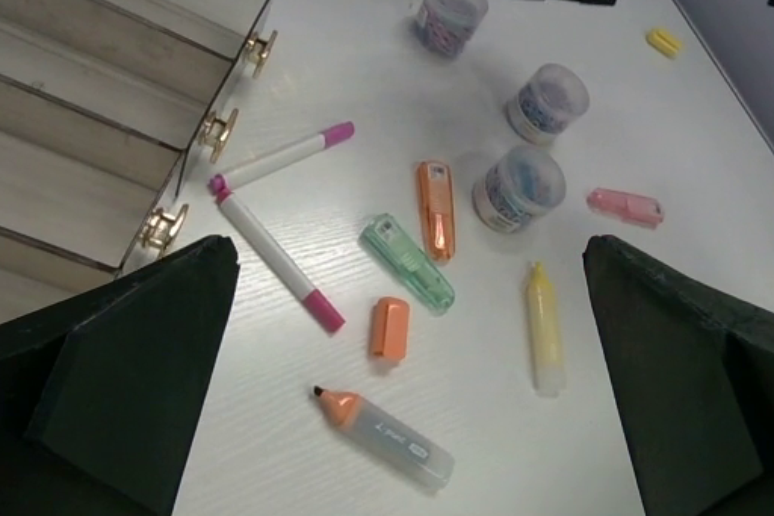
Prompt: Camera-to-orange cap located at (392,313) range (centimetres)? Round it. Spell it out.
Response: Forty-one centimetres.

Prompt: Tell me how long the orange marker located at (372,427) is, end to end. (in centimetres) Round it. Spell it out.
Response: Ten centimetres.

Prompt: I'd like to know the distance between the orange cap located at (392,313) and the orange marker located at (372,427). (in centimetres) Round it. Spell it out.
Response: Seven centimetres.

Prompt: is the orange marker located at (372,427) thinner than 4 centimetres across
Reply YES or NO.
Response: YES.

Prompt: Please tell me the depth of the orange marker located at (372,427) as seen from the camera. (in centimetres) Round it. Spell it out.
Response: Thirty-seven centimetres.

